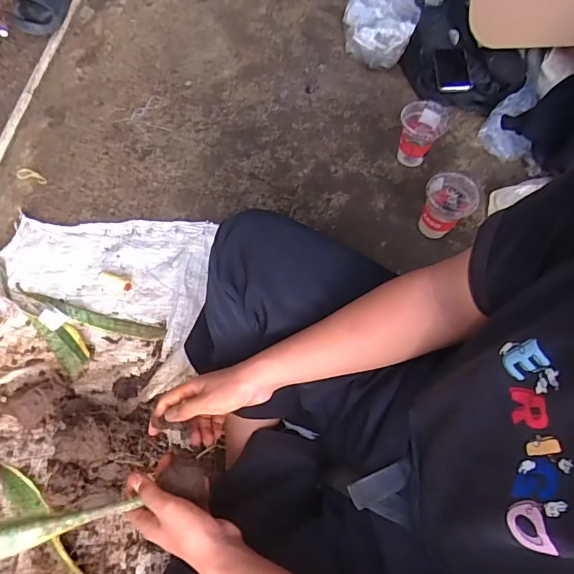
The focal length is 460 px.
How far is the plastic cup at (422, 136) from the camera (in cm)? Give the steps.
Opposite edges: (418, 100), (418, 166)
Actual size ~ 13.6 cm
Size in the image = 166 - 100 = 66 px
Depth = focal length * actual size / size in the image = 460 * 13.6 / 66 = 94.8 cm
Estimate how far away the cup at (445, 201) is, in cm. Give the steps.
Opposite edges: (441, 172), (441, 237)
Actual size ~ 12.2 cm
Size in the image = 237 - 172 = 65 px
Depth = focal length * actual size / size in the image = 460 * 12.2 / 65 = 86.3 cm
